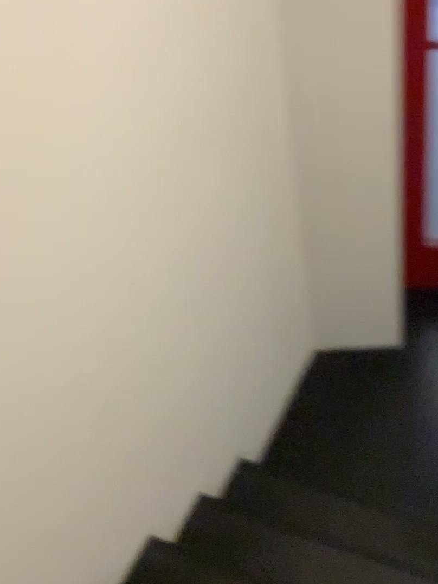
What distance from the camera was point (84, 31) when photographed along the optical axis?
1.80 m

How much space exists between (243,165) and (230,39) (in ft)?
1.31

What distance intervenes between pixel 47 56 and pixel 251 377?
1.62m

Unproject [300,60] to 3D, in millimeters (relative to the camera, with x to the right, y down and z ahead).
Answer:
(252, -720, 2748)

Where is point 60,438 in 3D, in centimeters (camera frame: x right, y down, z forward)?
(-36, 33, 200)

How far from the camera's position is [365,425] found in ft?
10.8

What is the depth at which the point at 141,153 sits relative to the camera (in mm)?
2099

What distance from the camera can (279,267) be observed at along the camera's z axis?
3.11m

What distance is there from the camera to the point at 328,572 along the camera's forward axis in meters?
2.47

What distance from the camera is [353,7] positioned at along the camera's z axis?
2.59 meters

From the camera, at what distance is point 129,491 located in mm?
2370

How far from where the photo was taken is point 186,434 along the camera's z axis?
2659mm

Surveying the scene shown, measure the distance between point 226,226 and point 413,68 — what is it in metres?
1.07

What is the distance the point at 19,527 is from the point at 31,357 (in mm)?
388

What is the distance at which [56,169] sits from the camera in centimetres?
180

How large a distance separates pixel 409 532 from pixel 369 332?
97 cm

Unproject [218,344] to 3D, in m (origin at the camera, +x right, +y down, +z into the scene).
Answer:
(0.00, 0.17, 2.75)
